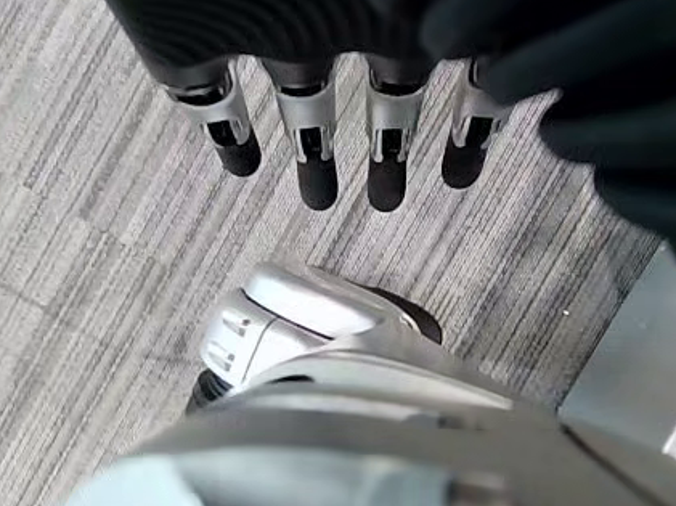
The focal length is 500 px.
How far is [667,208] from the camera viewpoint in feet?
0.219

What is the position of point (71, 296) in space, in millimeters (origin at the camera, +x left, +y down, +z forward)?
(275, 46, 532)

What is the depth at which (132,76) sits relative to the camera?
1.736 feet

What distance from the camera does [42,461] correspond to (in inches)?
20.99

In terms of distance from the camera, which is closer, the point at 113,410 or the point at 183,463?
the point at 183,463

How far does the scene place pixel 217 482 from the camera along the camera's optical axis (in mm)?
85

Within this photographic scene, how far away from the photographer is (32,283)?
0.532 m

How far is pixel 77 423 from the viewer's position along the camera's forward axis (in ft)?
1.749

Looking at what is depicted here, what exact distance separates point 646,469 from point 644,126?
0.082 metres

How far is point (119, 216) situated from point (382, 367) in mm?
426

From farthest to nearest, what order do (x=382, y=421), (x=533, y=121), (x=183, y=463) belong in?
(x=533, y=121)
(x=382, y=421)
(x=183, y=463)

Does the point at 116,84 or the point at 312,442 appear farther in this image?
the point at 116,84

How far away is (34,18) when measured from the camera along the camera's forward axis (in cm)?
53.3

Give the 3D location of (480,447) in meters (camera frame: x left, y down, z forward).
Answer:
(-0.030, 0.041, 0.102)

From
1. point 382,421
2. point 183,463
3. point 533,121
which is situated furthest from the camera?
point 533,121

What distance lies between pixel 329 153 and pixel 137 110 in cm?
40.1

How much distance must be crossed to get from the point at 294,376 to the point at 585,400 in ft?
1.305

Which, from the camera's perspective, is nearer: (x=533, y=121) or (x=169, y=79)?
(x=169, y=79)

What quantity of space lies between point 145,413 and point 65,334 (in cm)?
11.6

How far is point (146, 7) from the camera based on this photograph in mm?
85

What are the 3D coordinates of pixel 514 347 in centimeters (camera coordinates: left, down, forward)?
(-18.9, 10.2, 52.6)

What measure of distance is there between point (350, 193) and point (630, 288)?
31.4 centimetres

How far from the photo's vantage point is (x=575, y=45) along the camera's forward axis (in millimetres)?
73
